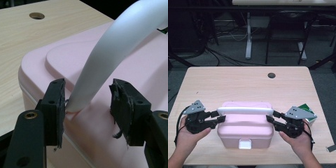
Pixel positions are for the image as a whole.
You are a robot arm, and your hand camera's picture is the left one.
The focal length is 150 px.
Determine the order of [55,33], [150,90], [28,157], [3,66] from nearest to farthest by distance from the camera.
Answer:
[28,157]
[150,90]
[3,66]
[55,33]

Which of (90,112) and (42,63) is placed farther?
(42,63)

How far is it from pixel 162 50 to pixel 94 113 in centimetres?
15.1

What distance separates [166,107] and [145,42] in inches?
4.35

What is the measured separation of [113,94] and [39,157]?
6.4 cm

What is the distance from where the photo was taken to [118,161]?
0.085m

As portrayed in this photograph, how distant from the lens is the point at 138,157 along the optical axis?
8.8 cm

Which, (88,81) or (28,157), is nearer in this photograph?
(28,157)

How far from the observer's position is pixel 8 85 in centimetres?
29.0

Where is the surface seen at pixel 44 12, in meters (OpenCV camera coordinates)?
(-0.137, -0.248, 0.517)

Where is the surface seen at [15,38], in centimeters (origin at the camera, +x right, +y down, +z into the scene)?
(-18.2, -12.1, 39.0)

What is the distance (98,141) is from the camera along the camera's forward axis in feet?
0.303

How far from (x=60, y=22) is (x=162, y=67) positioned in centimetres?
39.7

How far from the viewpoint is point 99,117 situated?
0.339 feet

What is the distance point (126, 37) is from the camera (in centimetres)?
6.7

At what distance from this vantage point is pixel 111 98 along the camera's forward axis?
0.126 m

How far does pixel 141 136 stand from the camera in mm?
77
